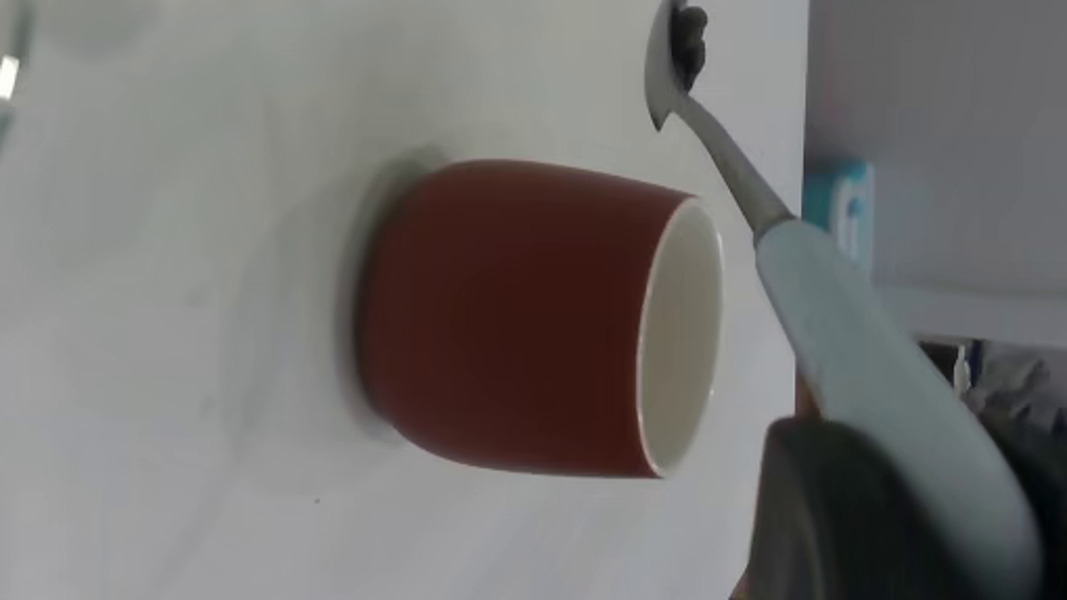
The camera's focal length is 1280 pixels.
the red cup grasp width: 0.112 m
